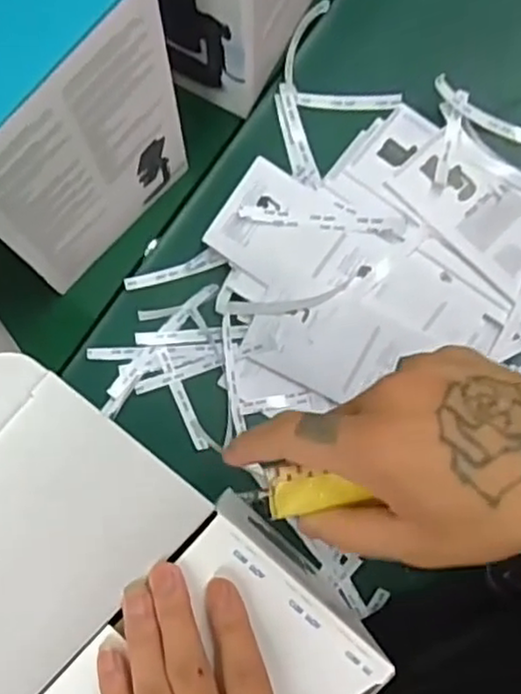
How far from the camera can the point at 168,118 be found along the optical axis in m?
0.508

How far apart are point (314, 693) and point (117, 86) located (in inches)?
13.71

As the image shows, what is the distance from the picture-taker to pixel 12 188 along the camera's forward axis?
1.315ft

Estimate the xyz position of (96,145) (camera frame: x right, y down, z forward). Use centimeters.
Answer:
(-10.5, -12.2, 44.6)

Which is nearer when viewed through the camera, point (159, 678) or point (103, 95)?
point (159, 678)

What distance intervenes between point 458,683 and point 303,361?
0.851ft

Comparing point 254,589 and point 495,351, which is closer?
point 254,589

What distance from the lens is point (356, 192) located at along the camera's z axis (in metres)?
0.571

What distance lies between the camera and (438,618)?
1.538ft

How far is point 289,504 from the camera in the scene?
30.2 centimetres

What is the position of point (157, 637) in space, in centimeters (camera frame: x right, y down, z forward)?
(-4.7, 13.5, 29.3)

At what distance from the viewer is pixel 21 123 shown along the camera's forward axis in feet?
1.217

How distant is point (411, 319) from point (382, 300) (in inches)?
1.02

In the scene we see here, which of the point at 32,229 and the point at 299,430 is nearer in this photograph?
the point at 299,430

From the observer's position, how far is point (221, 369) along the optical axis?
1.847ft

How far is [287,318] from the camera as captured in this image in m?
0.551

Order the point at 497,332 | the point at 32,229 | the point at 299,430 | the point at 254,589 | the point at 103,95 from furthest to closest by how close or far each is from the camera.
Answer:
the point at 497,332, the point at 32,229, the point at 103,95, the point at 254,589, the point at 299,430

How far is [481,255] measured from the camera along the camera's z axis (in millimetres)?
562

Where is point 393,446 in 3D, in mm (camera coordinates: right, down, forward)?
(48, 39, 262)

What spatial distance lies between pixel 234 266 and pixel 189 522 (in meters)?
0.285

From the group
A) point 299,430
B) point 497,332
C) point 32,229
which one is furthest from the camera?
point 497,332

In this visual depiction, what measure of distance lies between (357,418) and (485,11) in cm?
46.8

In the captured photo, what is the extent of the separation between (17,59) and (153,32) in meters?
0.079
